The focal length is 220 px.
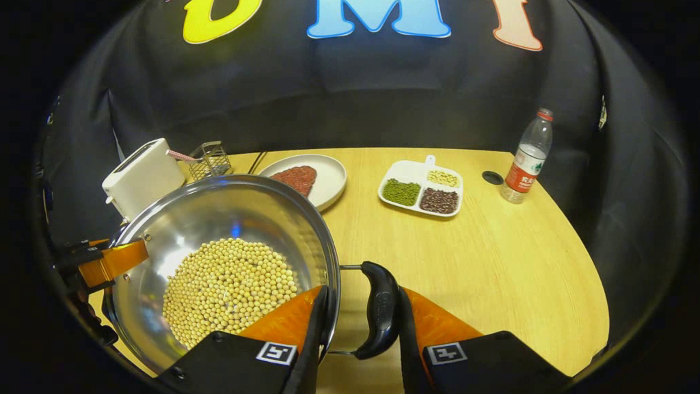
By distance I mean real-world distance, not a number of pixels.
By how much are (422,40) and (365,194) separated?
45.7cm

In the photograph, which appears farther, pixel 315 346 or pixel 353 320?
pixel 353 320

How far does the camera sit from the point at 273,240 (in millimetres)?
225

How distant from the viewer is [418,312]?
9.9 centimetres

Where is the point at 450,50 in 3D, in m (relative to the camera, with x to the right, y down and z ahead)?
(0.247, -0.421, 0.392)

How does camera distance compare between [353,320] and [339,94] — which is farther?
[339,94]

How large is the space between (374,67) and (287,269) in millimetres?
527

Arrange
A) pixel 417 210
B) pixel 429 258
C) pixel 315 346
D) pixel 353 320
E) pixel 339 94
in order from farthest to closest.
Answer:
pixel 339 94
pixel 417 210
pixel 429 258
pixel 353 320
pixel 315 346

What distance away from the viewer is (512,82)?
16.12 inches

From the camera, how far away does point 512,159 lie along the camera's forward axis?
0.520 meters

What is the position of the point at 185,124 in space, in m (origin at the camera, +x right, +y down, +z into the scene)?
(-0.575, -0.282, 0.567)

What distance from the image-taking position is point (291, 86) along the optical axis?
501mm

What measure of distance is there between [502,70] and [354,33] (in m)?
0.408

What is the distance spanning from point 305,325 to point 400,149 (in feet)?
1.841

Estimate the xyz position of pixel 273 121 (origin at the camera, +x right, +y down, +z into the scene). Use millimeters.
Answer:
(-224, -246, 574)

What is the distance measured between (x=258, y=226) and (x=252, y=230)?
0.012 meters

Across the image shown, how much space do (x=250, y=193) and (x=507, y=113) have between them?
677mm

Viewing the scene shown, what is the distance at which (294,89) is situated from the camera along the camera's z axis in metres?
0.508

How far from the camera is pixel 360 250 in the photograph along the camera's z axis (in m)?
0.328

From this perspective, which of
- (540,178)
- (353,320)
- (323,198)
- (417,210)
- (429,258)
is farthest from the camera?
(540,178)

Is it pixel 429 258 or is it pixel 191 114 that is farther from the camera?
pixel 191 114

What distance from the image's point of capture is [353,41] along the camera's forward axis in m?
0.410

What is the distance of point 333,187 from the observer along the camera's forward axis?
447mm
